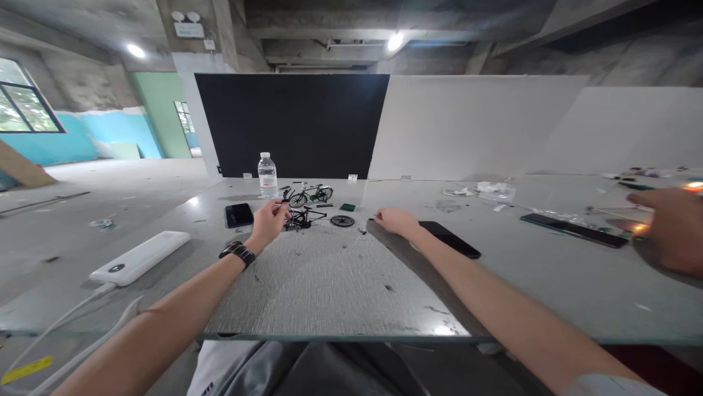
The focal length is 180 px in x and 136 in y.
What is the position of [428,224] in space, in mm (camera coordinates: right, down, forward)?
(190, 91, 528)

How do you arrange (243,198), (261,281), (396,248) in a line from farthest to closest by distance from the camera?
(243,198), (396,248), (261,281)

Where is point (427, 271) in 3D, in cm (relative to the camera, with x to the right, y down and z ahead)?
(13.6, 18.4, 38.9)

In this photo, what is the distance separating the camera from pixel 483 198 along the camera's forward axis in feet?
2.876

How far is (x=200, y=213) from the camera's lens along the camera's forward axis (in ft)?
1.498

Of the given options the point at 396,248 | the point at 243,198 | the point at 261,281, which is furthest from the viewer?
the point at 243,198

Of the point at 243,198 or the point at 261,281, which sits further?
the point at 243,198

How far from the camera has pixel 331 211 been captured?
0.578 meters

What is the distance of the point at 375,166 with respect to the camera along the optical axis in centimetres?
97.2

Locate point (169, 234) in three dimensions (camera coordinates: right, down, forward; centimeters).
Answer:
(-41.5, 11.2, 32.1)

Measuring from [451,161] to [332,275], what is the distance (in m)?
1.013

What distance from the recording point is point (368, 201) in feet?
2.237

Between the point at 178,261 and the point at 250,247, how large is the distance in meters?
0.166

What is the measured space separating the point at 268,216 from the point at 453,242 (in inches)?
17.02

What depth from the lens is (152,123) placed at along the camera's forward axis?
3.747 metres

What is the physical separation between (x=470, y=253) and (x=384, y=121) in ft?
2.486

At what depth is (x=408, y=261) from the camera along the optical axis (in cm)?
40.6

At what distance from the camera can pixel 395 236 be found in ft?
1.586

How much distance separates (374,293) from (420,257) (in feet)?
0.513

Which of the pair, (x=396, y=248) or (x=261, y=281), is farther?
(x=396, y=248)

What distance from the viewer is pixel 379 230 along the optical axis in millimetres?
509

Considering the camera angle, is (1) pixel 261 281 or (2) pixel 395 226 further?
(2) pixel 395 226

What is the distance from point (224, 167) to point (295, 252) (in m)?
0.772
